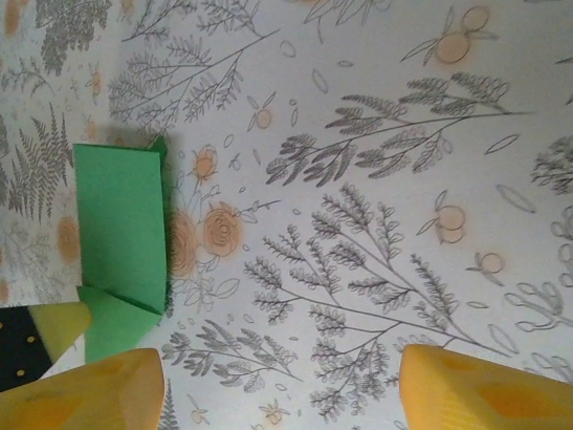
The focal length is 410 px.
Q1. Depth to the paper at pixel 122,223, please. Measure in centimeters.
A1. 26.6 cm

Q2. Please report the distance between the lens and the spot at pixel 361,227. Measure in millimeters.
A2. 171 mm

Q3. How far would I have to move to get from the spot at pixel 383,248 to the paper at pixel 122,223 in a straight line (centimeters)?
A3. 17.9 cm

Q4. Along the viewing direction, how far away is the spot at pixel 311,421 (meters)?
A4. 0.192 m

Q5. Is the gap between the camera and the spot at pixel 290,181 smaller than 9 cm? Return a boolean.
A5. false

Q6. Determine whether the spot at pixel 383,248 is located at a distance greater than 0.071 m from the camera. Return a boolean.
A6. true

